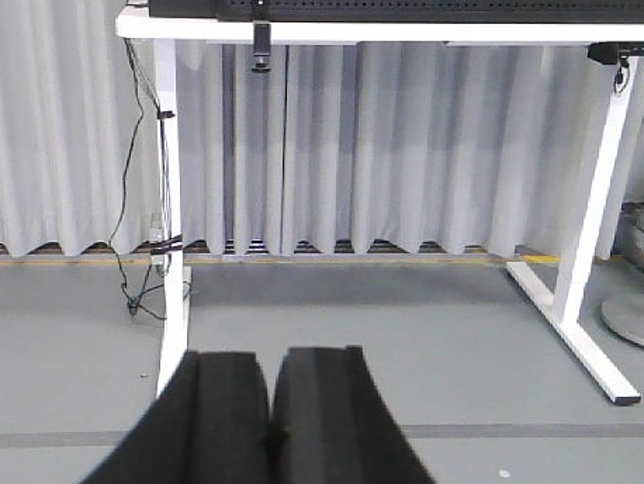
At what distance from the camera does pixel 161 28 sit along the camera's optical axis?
119.9 centimetres

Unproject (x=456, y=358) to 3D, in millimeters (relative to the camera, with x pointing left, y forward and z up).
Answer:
(-338, 1809, -294)

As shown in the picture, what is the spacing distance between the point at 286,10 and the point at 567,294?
1.125 meters

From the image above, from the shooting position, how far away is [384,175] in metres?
2.183

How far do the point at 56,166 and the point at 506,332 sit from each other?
135.1 cm

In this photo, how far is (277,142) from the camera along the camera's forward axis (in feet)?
6.664

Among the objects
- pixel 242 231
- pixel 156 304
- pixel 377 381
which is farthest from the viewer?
pixel 242 231

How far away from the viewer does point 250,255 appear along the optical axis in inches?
86.80

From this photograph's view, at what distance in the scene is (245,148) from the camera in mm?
2036

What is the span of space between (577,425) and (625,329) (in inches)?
17.94

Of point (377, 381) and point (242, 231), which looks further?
point (242, 231)

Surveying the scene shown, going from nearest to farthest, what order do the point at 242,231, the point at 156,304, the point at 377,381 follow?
1. the point at 377,381
2. the point at 156,304
3. the point at 242,231

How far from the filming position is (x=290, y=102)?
1.985 metres

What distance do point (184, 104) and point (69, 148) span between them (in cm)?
36.4

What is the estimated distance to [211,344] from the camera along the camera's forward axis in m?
1.793

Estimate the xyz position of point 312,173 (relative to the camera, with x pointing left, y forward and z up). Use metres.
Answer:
(0.028, 2.134, 0.210)

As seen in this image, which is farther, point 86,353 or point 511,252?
point 511,252

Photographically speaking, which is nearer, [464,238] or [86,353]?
[86,353]

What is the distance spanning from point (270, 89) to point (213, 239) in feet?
1.654

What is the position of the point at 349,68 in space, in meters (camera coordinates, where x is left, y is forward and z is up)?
(-0.079, 2.007, 0.502)

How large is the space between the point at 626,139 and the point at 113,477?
2.327 metres

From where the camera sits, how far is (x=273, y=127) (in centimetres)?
200.8

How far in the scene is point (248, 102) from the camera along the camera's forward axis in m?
1.984
